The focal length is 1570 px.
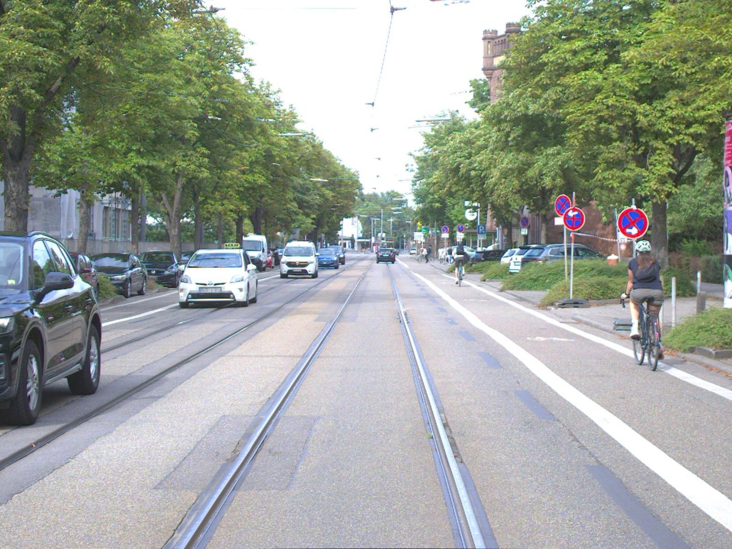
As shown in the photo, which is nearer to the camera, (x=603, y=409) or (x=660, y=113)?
(x=603, y=409)

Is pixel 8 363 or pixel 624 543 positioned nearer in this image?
pixel 624 543

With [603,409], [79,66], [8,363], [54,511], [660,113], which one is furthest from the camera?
[660,113]

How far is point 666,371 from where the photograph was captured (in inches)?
792

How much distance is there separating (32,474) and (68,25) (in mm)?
26328

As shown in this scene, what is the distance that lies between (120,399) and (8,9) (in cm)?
2406

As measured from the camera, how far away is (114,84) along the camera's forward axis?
40308mm

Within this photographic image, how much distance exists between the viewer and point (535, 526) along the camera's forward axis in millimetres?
8523

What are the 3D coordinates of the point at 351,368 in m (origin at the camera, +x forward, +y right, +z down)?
(19.46, -0.18, 1.17)

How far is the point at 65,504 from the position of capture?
914cm

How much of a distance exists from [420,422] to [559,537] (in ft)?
17.7

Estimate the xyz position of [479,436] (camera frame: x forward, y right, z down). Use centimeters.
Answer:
(1241, 90, 128)

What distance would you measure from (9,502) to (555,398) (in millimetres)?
8031

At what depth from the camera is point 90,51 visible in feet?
115

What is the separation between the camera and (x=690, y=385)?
1806cm

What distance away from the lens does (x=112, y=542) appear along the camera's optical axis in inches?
316

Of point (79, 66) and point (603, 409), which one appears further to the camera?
point (79, 66)

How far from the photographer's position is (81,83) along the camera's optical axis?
37477 mm

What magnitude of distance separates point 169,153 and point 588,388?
134ft

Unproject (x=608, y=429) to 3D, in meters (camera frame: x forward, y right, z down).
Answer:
(13.32, 2.06, 1.31)

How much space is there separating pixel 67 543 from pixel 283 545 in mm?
1100

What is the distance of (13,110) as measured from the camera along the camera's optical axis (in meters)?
33.1

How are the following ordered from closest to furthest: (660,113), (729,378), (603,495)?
1. (603,495)
2. (729,378)
3. (660,113)
